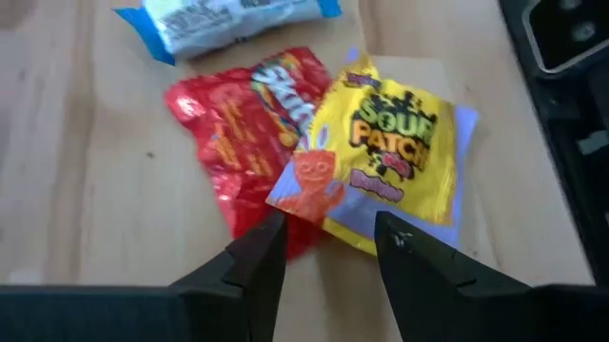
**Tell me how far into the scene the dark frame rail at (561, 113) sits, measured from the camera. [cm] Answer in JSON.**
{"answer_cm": 16.8}

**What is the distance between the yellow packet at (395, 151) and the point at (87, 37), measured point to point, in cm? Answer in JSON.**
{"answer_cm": 13.6}

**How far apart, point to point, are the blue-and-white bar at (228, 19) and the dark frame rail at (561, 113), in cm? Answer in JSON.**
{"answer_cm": 18.1}

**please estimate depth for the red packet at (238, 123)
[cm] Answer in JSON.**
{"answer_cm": 11.9}

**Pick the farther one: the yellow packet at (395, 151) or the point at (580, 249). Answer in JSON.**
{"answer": "point at (580, 249)"}

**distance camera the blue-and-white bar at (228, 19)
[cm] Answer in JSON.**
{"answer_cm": 13.1}

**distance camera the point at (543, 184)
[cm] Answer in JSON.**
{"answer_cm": 15.6}

